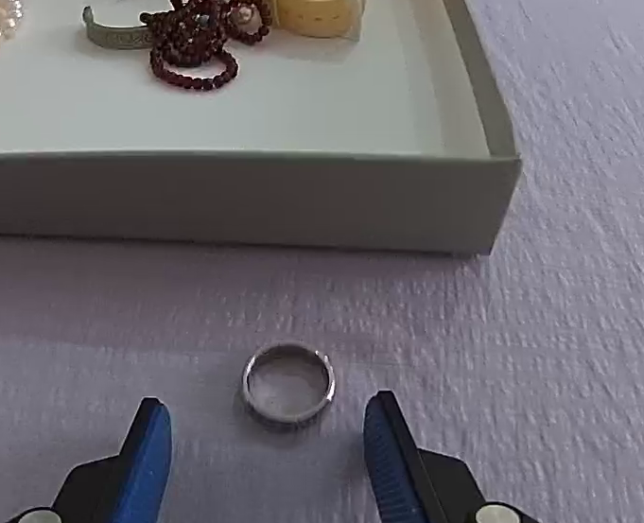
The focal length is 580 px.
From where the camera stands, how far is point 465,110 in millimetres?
185

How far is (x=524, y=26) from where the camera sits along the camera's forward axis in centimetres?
25.3

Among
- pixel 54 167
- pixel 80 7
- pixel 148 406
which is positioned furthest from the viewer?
pixel 80 7

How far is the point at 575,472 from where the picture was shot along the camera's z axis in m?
0.122

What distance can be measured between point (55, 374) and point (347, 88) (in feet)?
0.460

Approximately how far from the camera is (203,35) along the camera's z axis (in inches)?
8.56

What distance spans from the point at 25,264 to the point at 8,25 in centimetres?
15.3

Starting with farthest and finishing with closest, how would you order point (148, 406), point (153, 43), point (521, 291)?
1. point (153, 43)
2. point (521, 291)
3. point (148, 406)

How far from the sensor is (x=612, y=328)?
5.79 inches

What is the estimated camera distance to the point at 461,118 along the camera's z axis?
18.7 cm

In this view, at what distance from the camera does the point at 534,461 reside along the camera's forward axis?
4.86 inches

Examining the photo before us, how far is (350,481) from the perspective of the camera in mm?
120

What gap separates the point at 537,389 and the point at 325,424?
0.175 feet

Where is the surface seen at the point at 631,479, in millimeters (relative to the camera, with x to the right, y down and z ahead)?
(76, 52, 120)

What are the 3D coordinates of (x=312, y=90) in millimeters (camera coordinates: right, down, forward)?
(-3, -62, 206)

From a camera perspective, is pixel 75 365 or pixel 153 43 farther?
pixel 153 43

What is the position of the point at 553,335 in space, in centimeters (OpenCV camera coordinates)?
(6.2, 1.9, 14.5)

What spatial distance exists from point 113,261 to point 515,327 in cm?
11.1

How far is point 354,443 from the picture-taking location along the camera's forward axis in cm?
12.6

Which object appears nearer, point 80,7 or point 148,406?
point 148,406

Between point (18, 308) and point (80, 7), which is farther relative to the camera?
point (80, 7)

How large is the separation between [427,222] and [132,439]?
8.9 cm
